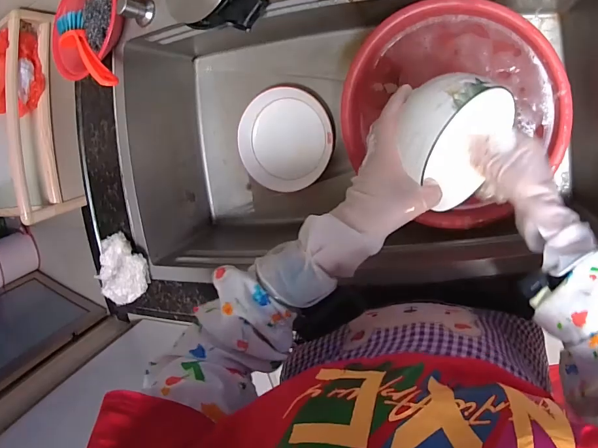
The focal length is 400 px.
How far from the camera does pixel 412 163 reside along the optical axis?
0.357 meters

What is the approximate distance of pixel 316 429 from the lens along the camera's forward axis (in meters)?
0.213

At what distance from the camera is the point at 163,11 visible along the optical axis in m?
0.511

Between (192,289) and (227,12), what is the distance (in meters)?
0.400

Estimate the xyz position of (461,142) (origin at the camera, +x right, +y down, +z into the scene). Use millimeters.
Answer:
(194, -97, 446)

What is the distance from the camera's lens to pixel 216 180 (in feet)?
2.547

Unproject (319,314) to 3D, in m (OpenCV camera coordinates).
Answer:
(0.017, 0.089, 0.393)

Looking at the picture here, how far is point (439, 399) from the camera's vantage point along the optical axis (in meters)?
0.224

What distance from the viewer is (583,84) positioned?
1.485 feet

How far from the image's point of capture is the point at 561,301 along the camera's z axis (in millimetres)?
319

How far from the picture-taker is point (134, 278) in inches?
24.62

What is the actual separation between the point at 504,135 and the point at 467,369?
27.4 cm

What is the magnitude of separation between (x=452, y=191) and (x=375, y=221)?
12.7cm

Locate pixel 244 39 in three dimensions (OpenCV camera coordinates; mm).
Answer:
(-117, -324, 677)

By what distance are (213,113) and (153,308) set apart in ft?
1.225

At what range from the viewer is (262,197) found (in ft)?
2.470
